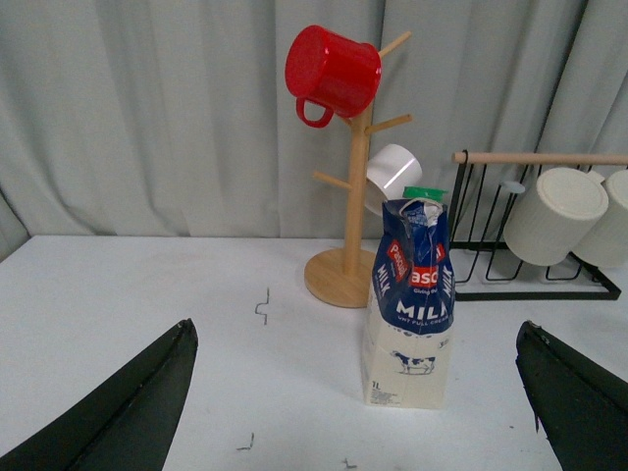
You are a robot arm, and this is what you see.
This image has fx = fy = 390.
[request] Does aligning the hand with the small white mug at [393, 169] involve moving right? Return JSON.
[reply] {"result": true}
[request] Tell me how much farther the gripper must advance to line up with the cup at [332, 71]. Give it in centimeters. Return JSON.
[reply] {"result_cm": 30.4}
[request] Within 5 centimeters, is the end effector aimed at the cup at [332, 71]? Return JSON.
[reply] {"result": true}
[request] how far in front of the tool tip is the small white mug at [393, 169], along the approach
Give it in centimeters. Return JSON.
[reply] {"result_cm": 38.0}
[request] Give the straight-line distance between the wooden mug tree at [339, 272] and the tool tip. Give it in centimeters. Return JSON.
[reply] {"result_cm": 43.5}
